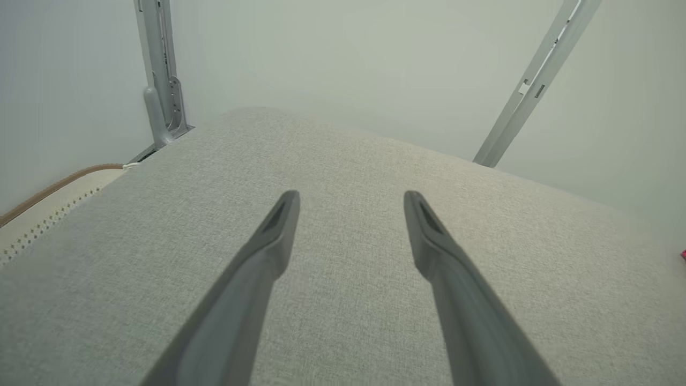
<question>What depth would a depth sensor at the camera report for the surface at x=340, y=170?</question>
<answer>Roughly 0.359 meters from the viewpoint.</answer>
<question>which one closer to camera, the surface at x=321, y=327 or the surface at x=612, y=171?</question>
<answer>The nearer one is the surface at x=321, y=327.</answer>
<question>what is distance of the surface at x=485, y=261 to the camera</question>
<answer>I'd estimate 0.280 meters.</answer>
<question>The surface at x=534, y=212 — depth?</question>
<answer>Its depth is about 0.383 meters.</answer>
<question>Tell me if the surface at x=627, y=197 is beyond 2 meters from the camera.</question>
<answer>No</answer>
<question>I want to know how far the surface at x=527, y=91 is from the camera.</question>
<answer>It's about 0.674 meters away.</answer>
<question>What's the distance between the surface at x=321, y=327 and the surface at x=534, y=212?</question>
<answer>Straight line: 0.358 meters.</answer>
